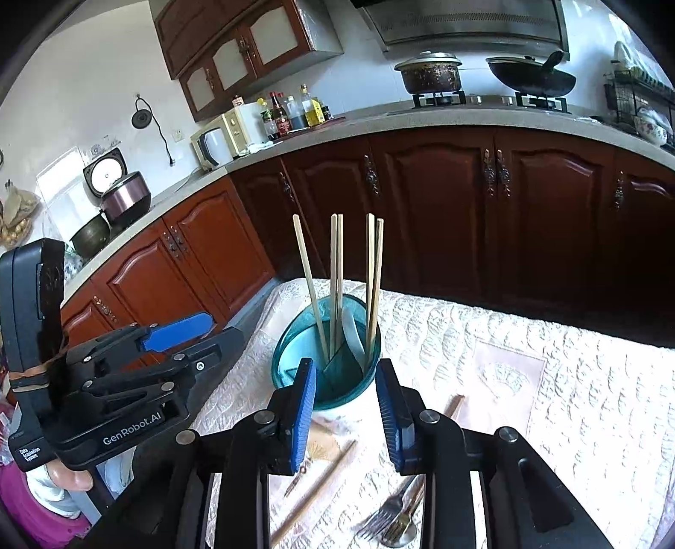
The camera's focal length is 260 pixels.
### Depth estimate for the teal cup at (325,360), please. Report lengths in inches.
The estimated depth of the teal cup at (325,360) from the camera is 11.7in.

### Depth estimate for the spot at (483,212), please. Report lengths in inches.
The estimated depth of the spot at (483,212) from the camera is 28.5in.

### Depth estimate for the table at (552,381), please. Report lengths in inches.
The estimated depth of the table at (552,381) from the camera is 8.6in.

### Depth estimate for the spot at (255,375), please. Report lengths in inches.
The estimated depth of the spot at (255,375) from the camera is 15.4in.

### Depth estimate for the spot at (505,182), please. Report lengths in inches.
The estimated depth of the spot at (505,182) from the camera is 24.6in.

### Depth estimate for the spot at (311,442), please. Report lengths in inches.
The estimated depth of the spot at (311,442) from the camera is 11.2in.

